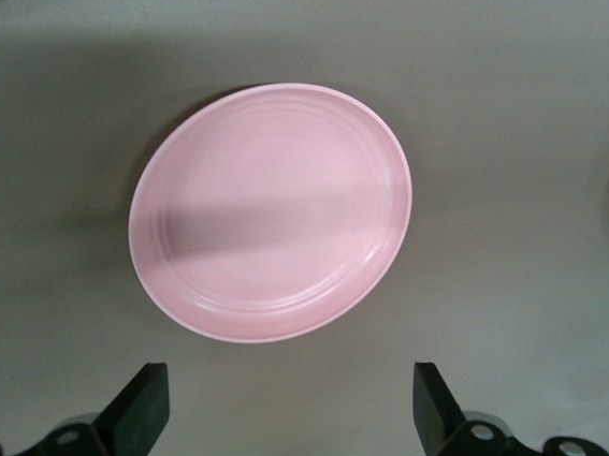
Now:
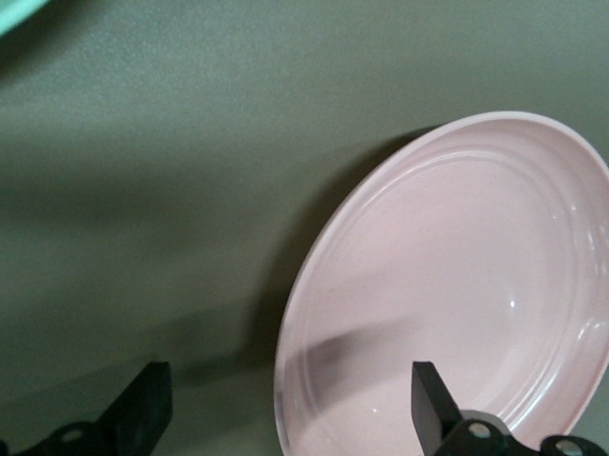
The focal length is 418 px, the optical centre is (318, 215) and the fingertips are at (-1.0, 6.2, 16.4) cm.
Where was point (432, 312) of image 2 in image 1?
[269, 210]
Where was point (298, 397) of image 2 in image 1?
[155, 245]
